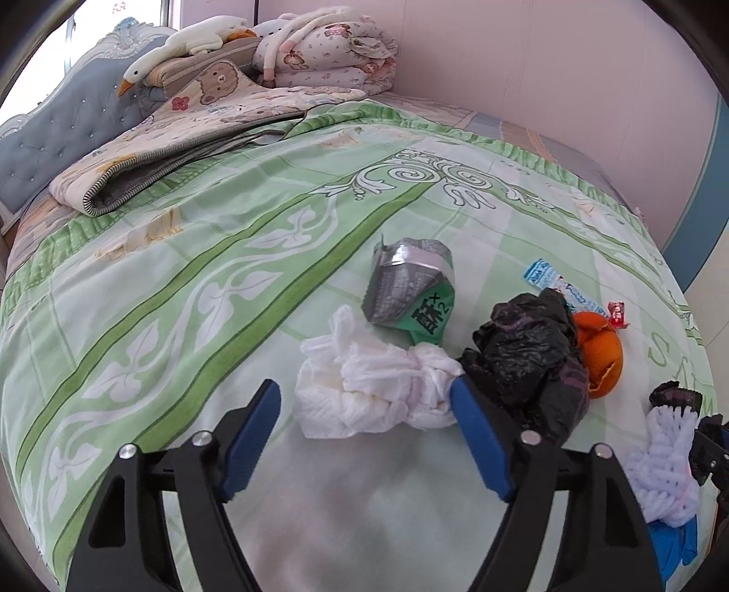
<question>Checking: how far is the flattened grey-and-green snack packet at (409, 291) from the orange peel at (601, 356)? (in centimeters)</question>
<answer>13.3 centimeters</answer>
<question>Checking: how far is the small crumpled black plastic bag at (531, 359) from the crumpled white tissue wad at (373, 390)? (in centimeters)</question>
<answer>6.8 centimeters</answer>
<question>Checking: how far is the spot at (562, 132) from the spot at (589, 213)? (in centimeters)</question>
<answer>108.3 centimeters</answer>
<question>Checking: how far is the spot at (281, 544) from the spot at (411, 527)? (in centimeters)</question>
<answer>5.7 centimeters</answer>
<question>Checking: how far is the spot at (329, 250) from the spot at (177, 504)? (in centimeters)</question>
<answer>19.7 centimeters</answer>
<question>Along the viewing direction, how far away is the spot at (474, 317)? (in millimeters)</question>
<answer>179 millimeters</answer>
